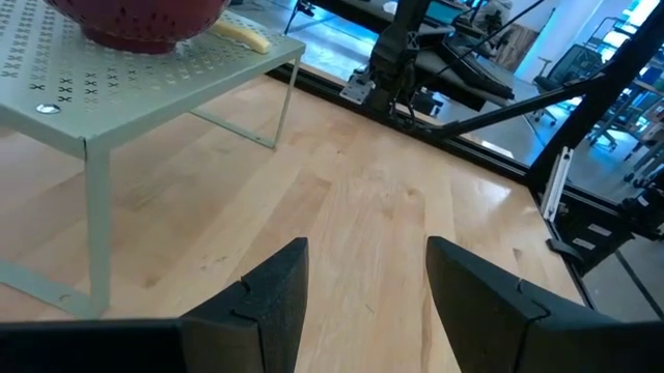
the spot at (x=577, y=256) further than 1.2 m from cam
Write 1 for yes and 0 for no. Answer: 0
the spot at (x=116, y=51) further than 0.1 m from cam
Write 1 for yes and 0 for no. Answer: 1
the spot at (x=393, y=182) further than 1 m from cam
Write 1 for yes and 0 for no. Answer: 0
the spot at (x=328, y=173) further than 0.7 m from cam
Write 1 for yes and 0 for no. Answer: 0
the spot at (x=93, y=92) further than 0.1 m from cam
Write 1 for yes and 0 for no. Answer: 1
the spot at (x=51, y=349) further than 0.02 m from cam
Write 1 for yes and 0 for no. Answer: 1
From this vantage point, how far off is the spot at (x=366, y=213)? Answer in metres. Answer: About 0.443 m
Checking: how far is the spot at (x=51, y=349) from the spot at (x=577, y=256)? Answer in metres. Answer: About 0.652 m
